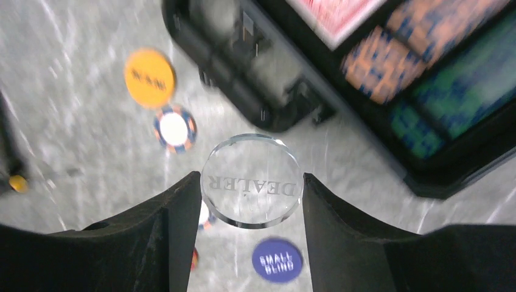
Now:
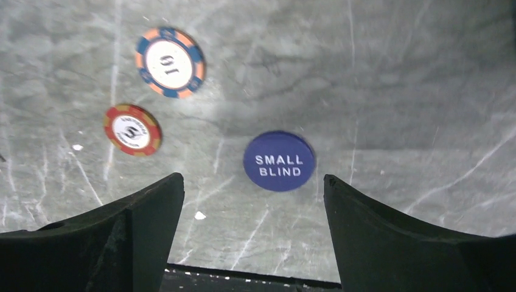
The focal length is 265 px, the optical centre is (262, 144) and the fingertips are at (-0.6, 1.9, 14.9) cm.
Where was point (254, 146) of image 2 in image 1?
[257, 250]
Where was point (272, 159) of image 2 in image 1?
[271, 258]
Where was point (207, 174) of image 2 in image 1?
[232, 277]
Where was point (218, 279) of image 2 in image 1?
out of view
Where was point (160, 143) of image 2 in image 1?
[197, 261]
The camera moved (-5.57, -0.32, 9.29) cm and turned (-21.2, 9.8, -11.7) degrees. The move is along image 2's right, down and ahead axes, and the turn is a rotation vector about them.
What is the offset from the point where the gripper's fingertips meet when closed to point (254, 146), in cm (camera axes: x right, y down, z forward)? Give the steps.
In image 1: (257, 250)
Lens distortion: small
Corrected for the turn = (257, 250) rotated by (21.2, -9.8, 11.7) degrees = (202, 141)
Disparity in x = 202 - 254 = -52 px
Pixels from centre = 202 - 262 = -60 px
Depth = (focal length * move right - pixels from centre * move ahead) / disparity = (265 * (-5.57) - (-60) * 9.29) / (-52) = (-1476.05 - (-557.4)) / (-52) = -918.65 / (-52) = 17.7 cm
Right of the camera = (x - centre x) * depth / focal length = (254 - 262) * 17.7 / 265 = -0.5 cm
Down from the camera = (y - centre y) * depth / focal length = (146 - 144) * 17.7 / 265 = 0.1 cm
Offset = (right, down, depth) - fingertips = (-0.5, 0.1, 17.7) - (-0.6, 1.9, 14.9) = (0.1, -1.8, 2.8) cm
Is that point where the fingertips would close? no
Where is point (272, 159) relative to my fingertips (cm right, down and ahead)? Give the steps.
In image 1: (271, 258)
Lens distortion: small
Corrected for the turn = (271, 258) rotated by (21.2, -9.8, 11.7) degrees = (214, 150)
Disparity in x = 214 - 272 = -58 px
Pixels from centre = 214 - 262 = -48 px
Depth = (focal length * move right - pixels from centre * move ahead) / disparity = (265 * (-5.57) - (-48) * 9.29) / (-58) = (-1476.05 - (-445.92)) / (-58) = -1030.13 / (-58) = 17.8 cm
Right of the camera = (x - centre x) * depth / focal length = (272 - 262) * 17.8 / 265 = 0.7 cm
Down from the camera = (y - centre y) * depth / focal length = (159 - 144) * 17.8 / 265 = 1.0 cm
Offset = (right, down, depth) - fingertips = (0.7, 1.0, 17.8) - (-0.6, 1.9, 14.9) = (1.3, -0.9, 2.9) cm
Is that point where the fingertips would close? no
